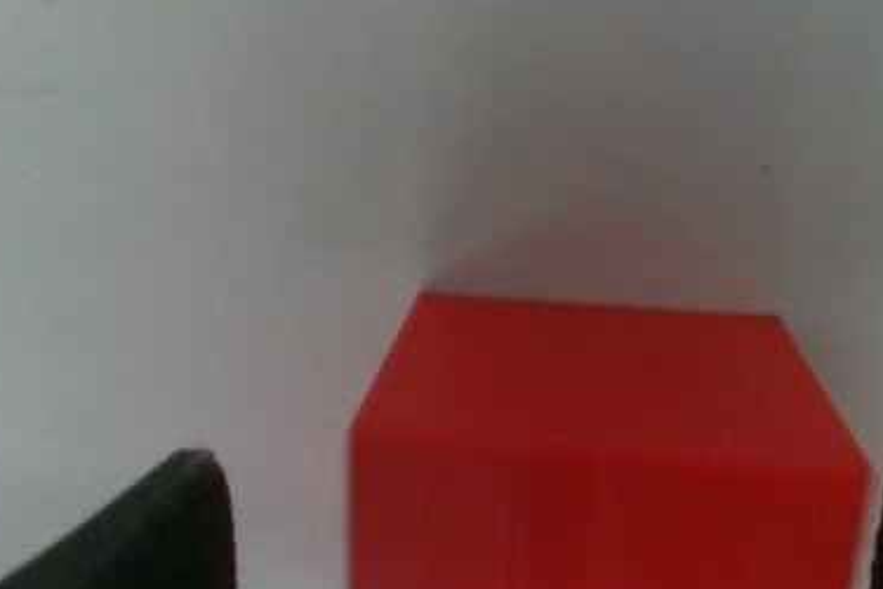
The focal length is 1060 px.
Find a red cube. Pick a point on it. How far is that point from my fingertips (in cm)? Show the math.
Where the fingertips would meet: pixel (551, 534), depth ≈ 11.9 cm
Red cube: pixel (599, 479), depth ≈ 11.4 cm
Ahead = object depth − fingertip depth = 11.4 − 11.9 = -0.5 cm
Right of the fingertips ≈ 0.5 cm
Down from the fingertips ≈ -0.7 cm
Straight-line distance = √(ahead² + right² + down²) = √((-0.5)² + 0.5² + (-0.7)²) = 1.0 cm
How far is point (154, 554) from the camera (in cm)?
9.7
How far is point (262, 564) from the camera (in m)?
0.17
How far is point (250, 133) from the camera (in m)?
0.16
